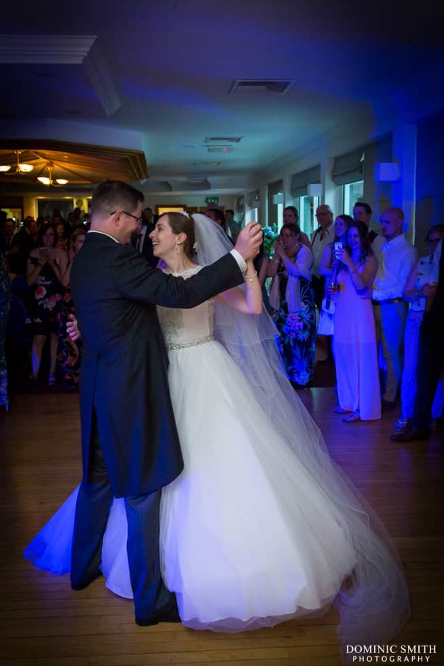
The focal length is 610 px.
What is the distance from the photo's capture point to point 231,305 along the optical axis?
2604 millimetres

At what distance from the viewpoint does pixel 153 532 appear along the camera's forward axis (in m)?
2.17

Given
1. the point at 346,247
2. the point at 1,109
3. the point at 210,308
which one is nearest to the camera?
the point at 210,308

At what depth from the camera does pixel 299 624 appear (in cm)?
219

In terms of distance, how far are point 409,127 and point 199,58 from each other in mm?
2565

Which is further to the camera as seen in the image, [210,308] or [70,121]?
[70,121]

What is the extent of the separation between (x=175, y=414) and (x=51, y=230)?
4159 mm

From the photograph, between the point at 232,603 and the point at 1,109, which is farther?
the point at 1,109

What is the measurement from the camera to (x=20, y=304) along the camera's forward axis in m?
6.67

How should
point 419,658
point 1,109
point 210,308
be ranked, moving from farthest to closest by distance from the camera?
point 1,109, point 210,308, point 419,658

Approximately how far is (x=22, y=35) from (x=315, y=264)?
151 inches

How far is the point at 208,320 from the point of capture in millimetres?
2518

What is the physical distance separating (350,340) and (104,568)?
279 centimetres

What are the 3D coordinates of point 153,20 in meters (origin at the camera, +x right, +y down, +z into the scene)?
(-0.55, -2.49, 4.81)

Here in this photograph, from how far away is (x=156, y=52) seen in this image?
5672 mm

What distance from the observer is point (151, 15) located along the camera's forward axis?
4.71 metres

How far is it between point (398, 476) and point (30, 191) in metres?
18.3

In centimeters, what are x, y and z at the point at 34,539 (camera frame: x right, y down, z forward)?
(-86, 94, 277)

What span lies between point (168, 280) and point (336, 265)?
292 centimetres

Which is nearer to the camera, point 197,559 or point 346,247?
point 197,559

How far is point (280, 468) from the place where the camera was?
7.57ft

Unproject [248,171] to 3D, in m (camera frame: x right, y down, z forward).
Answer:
(0.75, -4.65, 17.43)

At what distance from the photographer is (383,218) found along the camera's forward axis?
505 centimetres
